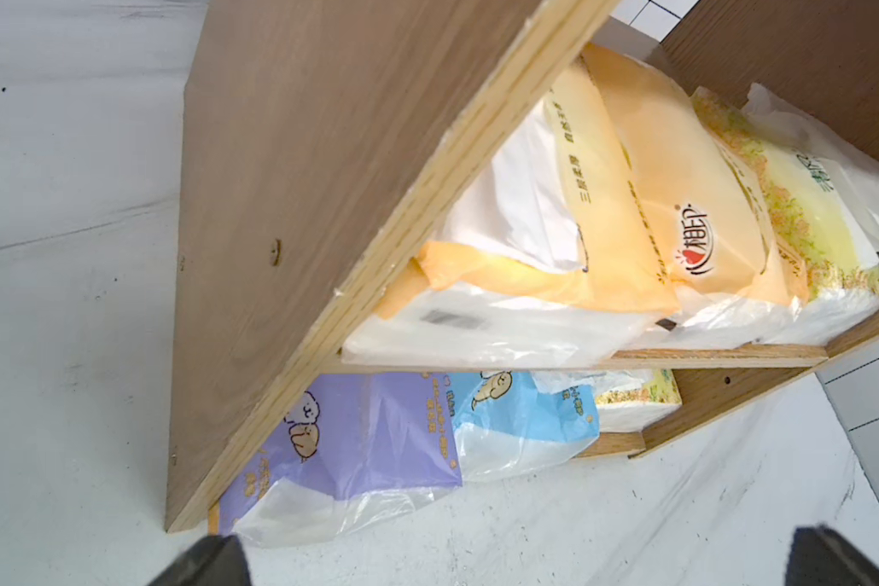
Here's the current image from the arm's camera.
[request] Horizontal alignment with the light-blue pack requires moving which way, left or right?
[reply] right
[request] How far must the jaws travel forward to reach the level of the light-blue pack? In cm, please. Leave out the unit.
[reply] 16.9
